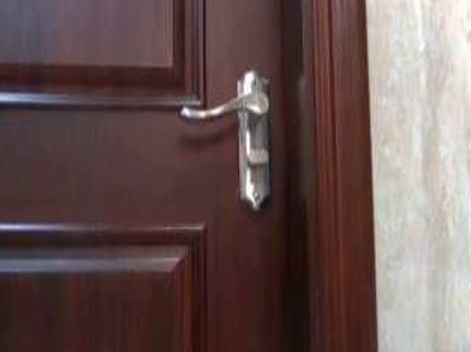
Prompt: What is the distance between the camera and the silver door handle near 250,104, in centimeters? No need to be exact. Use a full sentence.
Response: The estimated depth of the silver door handle near 250,104 from the camera is 68 centimetres.

